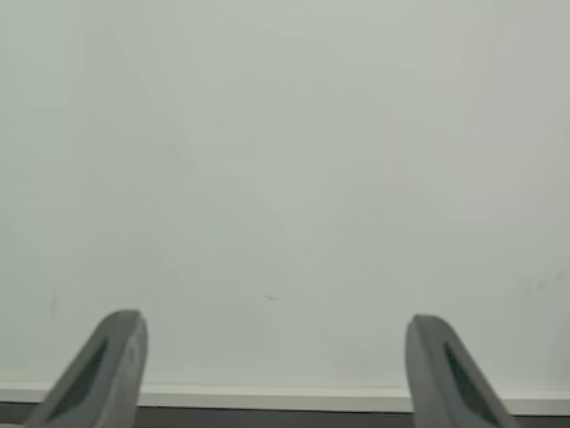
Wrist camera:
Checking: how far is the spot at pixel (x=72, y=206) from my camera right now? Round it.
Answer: The z-distance from the camera to the spot at pixel (x=72, y=206) is 29 inches.
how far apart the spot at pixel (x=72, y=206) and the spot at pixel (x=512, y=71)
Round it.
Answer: The distance from the spot at pixel (x=72, y=206) to the spot at pixel (x=512, y=71) is 18 inches.
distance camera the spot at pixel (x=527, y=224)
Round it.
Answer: The image puts the spot at pixel (x=527, y=224) at a depth of 25 inches.
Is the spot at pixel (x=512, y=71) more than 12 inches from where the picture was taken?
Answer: yes
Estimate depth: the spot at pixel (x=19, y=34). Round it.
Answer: Relative to the camera, the spot at pixel (x=19, y=34) sits at a depth of 26 inches.
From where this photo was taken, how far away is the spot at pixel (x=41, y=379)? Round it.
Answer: The estimated depth of the spot at pixel (x=41, y=379) from the camera is 34 inches.
